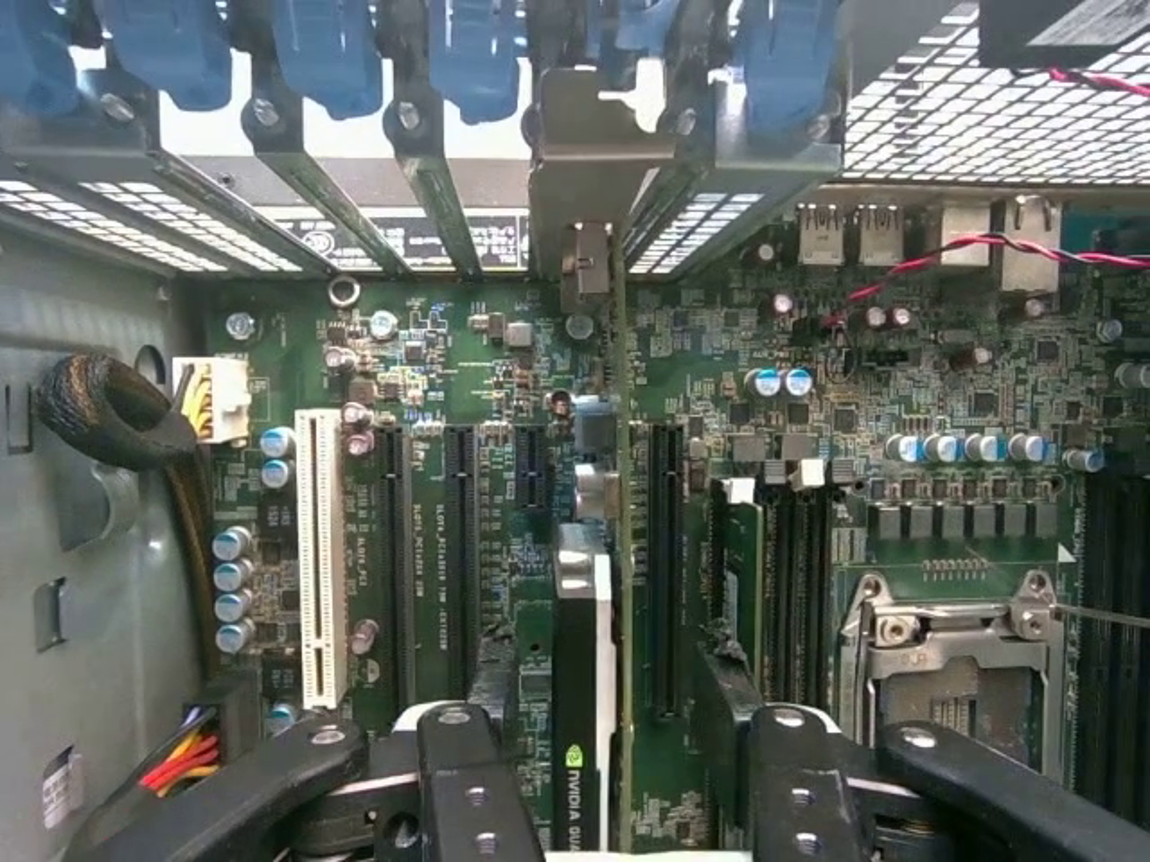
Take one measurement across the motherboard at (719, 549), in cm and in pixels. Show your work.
True size ≈ 27.0 cm
Opposite edges: (220, 566), (1082, 537)
Size in pixels = √((1082 - 220)² + (566 - 537)²) = 862 px
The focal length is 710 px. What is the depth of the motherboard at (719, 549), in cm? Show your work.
Depth = focal length × true size / size in pixels = 710 × 27.0 / 862 = 22.2 cm
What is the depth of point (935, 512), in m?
0.221
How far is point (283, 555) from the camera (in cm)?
21.1
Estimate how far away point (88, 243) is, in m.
0.153
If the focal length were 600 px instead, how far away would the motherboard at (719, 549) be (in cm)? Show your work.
Depth = focal length × true size / size in pixels = 600 × 27.0 / 862 = 18.8 cm
